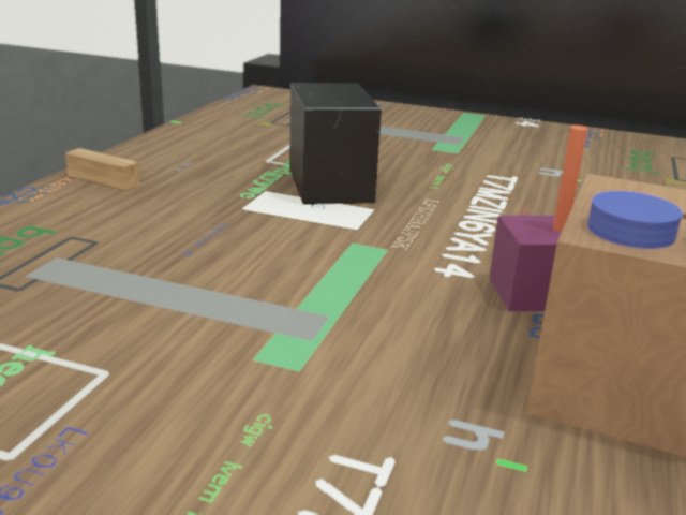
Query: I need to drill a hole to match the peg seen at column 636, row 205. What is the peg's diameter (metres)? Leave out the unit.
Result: 0.030
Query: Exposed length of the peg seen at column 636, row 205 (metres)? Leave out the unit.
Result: 0.010
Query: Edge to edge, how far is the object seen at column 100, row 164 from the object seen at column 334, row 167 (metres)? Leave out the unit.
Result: 0.102
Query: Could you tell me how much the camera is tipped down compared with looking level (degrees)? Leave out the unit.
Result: 25
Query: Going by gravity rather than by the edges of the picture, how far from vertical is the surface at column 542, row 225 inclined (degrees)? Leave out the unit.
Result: 90
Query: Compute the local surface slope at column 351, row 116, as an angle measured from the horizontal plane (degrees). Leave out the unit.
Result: 90
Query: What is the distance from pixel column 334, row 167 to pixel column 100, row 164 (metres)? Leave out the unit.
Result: 0.152
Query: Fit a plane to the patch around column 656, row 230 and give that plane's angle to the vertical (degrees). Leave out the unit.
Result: 0
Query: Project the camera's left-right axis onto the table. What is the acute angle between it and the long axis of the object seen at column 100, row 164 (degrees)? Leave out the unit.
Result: 27
